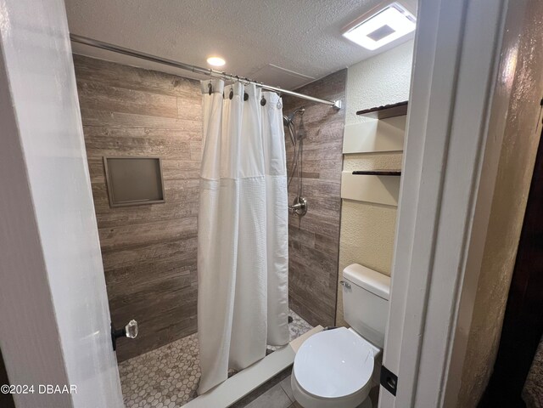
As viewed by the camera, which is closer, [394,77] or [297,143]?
[394,77]

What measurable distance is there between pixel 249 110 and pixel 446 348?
4.53 ft

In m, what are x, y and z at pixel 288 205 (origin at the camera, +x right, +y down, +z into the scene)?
(0.17, 0.01, 2.14)

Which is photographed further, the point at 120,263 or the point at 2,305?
the point at 120,263

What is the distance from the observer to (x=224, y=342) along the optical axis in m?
1.43

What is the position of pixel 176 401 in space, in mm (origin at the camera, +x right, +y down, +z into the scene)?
(-614, 1280, 1441)

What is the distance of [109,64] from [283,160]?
1304mm

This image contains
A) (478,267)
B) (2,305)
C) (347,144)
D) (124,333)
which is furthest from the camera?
(347,144)

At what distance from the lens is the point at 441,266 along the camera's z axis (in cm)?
47

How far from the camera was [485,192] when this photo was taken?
455 millimetres

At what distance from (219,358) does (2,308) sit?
5.01ft

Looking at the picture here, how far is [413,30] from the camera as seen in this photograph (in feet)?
3.76

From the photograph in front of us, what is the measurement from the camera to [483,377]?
0.92 metres

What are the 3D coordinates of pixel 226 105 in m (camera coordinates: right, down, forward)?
(-0.27, -0.59, 1.34)

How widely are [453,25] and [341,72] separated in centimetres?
132

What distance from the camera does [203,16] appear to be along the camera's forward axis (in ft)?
3.42

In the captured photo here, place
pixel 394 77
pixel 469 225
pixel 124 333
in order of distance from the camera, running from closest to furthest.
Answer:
pixel 469 225
pixel 124 333
pixel 394 77

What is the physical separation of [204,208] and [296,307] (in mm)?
1476

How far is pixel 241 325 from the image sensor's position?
1535 millimetres

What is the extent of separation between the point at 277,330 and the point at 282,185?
3.71ft

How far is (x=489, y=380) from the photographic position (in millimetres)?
1057

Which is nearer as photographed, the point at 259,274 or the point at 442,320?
the point at 442,320

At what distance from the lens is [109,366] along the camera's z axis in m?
0.68
